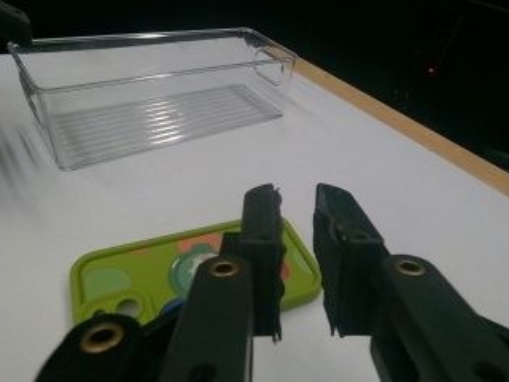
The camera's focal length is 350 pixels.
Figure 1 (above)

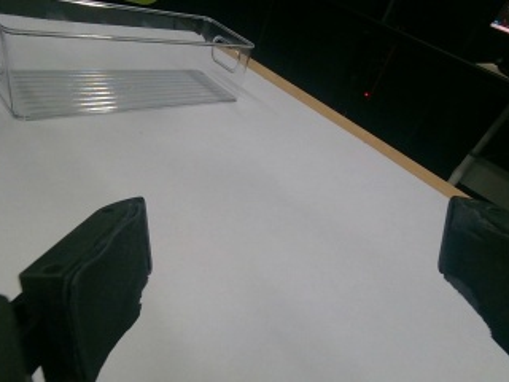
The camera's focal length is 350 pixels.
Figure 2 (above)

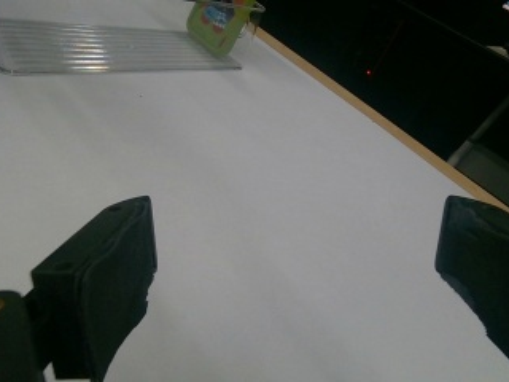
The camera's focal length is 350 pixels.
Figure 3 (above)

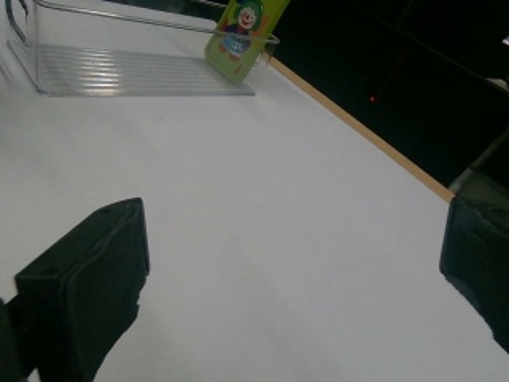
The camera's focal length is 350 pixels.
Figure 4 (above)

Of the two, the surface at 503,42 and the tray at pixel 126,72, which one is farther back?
the surface at 503,42
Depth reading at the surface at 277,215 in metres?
0.281 metres
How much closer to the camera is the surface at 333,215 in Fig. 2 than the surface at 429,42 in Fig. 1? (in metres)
1.379 metres
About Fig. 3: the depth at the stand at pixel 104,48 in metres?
0.342 metres
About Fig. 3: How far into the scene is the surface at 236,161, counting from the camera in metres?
0.284 metres
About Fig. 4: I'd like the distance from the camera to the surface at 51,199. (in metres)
0.212 metres
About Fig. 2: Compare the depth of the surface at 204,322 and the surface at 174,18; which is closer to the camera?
the surface at 204,322
